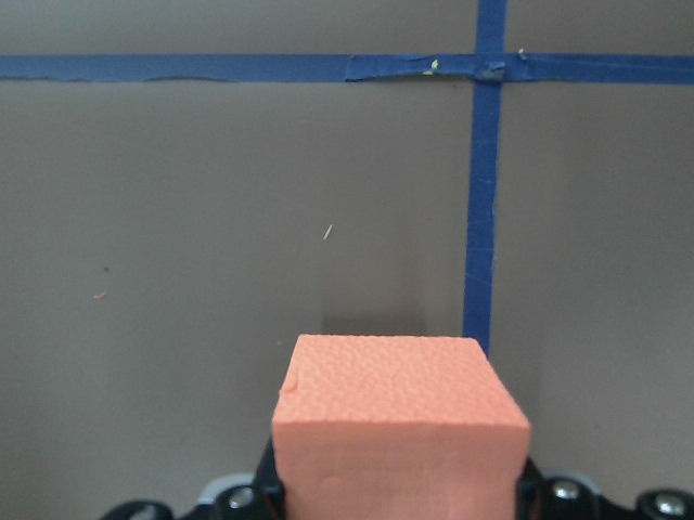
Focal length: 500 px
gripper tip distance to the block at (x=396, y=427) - 44 millimeters
